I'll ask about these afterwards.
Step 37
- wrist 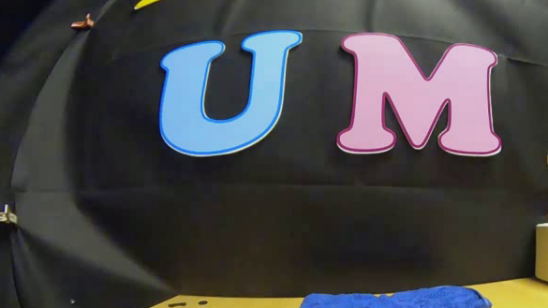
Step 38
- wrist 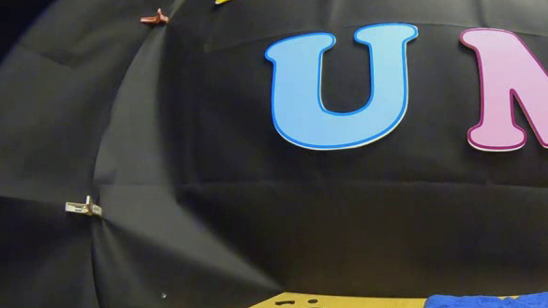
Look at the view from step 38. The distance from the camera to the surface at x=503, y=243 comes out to 44 centimetres.
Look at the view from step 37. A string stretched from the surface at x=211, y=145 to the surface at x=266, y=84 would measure 19 centimetres.
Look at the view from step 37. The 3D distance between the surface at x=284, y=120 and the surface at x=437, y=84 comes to 36 centimetres.
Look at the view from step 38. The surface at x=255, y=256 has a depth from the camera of 70 centimetres.
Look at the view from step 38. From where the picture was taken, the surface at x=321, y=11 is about 73 centimetres away.
